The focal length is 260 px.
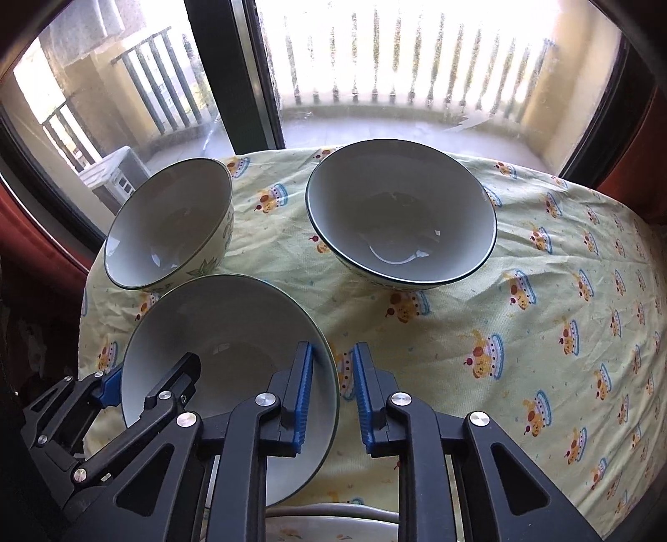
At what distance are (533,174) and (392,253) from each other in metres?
0.292

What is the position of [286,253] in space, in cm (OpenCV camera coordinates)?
(-3.8, -2.7, 21.4)

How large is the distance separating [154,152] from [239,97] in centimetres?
206.2

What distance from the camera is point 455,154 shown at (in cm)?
26.8

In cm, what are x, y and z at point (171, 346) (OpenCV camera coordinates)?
(-10.0, 3.8, 13.5)

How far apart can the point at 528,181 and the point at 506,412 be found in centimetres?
29.4

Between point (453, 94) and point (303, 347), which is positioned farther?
point (453, 94)

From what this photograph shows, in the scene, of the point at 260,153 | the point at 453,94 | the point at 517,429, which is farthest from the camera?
the point at 453,94

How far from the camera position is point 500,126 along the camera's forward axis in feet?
1.250

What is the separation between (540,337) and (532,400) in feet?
0.191

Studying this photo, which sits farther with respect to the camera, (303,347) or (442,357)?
(442,357)

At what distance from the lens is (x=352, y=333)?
0.614ft

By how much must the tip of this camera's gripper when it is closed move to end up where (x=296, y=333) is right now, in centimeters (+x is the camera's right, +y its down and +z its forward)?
(-1.9, -1.2, 0.0)

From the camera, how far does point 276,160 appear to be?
27.0 cm

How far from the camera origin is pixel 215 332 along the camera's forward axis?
147 millimetres

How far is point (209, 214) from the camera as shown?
19.4 centimetres

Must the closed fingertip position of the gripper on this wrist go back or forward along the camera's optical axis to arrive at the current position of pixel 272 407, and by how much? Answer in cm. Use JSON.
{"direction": "back", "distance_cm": 5.4}

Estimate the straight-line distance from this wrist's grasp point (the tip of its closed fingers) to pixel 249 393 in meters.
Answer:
0.060

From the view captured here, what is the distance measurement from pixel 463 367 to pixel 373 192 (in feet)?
0.495

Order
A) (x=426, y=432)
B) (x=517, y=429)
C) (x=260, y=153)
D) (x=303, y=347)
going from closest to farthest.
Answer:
(x=426, y=432), (x=303, y=347), (x=517, y=429), (x=260, y=153)

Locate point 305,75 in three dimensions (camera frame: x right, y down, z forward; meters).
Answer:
(-0.046, -0.375, 0.342)

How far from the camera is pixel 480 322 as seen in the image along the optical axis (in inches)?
7.23

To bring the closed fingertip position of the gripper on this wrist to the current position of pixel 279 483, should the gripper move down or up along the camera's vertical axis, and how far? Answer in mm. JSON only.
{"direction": "down", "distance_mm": 58}

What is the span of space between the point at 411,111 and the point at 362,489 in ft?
1.856

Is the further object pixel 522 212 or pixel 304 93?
pixel 304 93

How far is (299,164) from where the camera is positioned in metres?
0.264

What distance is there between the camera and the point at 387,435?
0.220 feet
